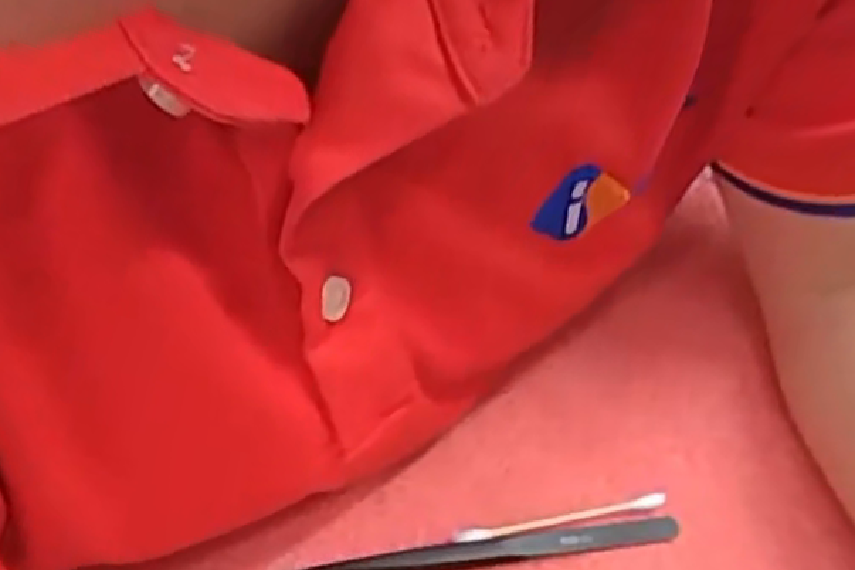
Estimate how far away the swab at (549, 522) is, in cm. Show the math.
Opposite edges: (455, 539), (667, 498)
Actual span ~ 7.2 cm
Apparent span = sqrt((667 - 455)**2 + (539 - 498)**2) = 216 px
Focal length ~ 1030 px
Distance from the camera = focal length * actual span / apparent span = 1030 * 7.2 / 216 = 34.3 cm
